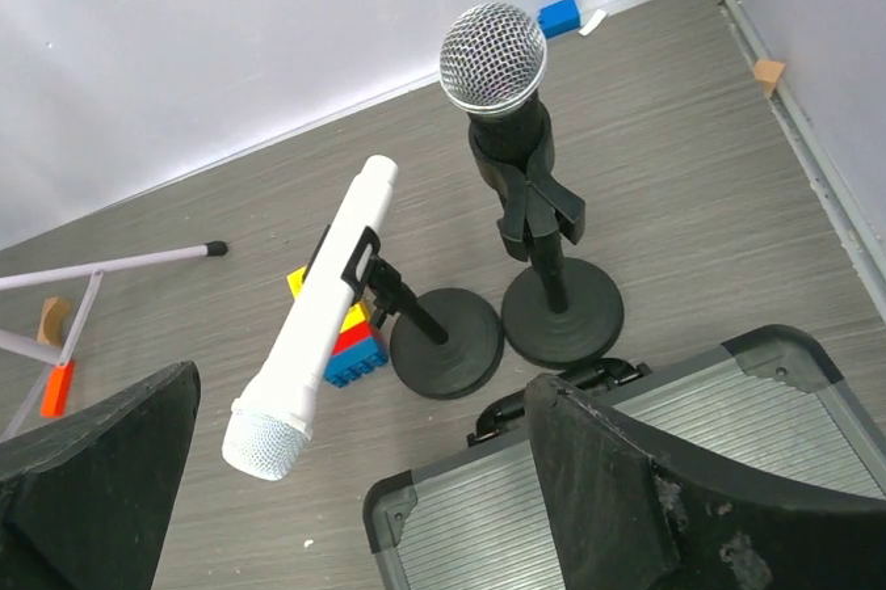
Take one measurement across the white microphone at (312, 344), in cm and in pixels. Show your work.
Actual size ≈ 19.6 cm
Edges: (244, 471), (389, 202)
Size in pixels = √((389 − 244)² + (471 − 202)²) = 306 px
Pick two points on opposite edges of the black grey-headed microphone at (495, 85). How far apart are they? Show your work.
Actual size ≈ 4.5 cm
Edges: (441, 83), (537, 87)
Size in pixels = √((537 − 441)² + (87 − 83)²) = 96 px
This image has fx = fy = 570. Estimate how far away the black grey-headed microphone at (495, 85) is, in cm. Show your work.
Depth = focal length × actual size ÷ size in pixels = 570 × 4.5 ÷ 96 = 26.7 cm
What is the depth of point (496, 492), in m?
0.398
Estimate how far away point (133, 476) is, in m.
0.111
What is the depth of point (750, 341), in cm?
36.9
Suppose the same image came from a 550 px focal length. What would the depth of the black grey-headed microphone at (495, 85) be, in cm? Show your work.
Depth = focal length × actual size ÷ size in pixels = 550 × 4.5 ÷ 96 = 25.8 cm
